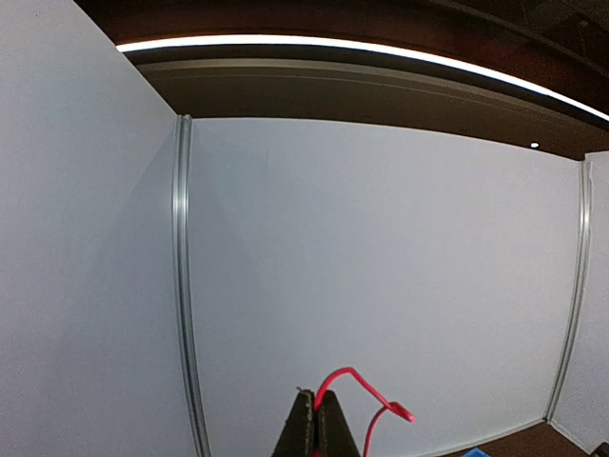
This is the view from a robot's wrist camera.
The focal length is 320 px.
camera depth of pixel (572, 100): 2.241 m
pixel (386, 175)-pixel (147, 291) closer to camera: pixel (147, 291)
pixel (442, 101) / pixel (513, 178) distance: 2.493 m
far object pixel (513, 178) vs pixel (442, 101): pixel (442, 101)
depth at pixel (67, 170): 0.257 m
measured distance pixel (67, 170) to pixel (147, 291): 0.293 m
viewer distance to pixel (590, 181): 0.780 m
